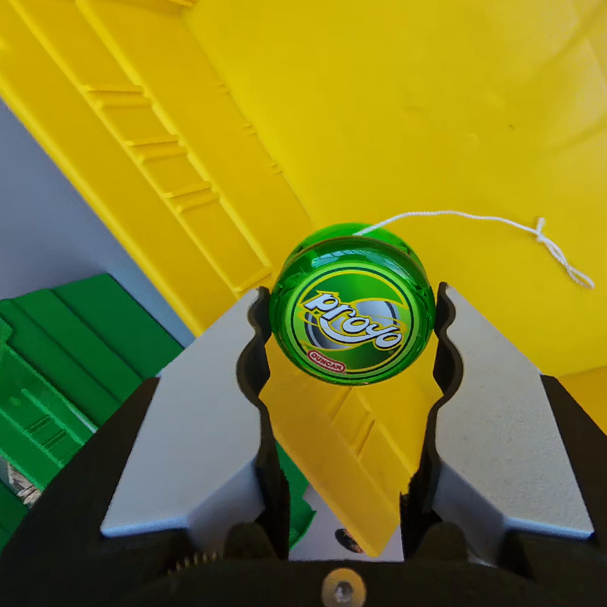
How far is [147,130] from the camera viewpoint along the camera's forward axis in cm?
17.7

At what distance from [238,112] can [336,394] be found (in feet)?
0.515

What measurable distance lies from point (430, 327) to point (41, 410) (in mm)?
476

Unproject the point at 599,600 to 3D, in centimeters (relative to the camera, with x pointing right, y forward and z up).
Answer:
(4.0, 4.5, -4.0)

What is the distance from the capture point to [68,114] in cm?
15.8

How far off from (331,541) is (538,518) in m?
0.409

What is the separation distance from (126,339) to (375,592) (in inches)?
13.01

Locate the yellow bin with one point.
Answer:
[443,62]

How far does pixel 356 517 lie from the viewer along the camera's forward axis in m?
0.175

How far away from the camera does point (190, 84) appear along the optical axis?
0.660ft

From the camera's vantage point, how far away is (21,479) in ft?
2.708

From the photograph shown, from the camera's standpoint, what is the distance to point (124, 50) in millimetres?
183

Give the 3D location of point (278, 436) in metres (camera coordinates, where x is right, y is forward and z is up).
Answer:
(-0.009, 0.166, -0.058)

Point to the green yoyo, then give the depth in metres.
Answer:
[352,307], 0.124 metres

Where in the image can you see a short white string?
(483, 219)

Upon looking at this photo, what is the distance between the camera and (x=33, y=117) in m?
0.149

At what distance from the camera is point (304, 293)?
12.4 cm
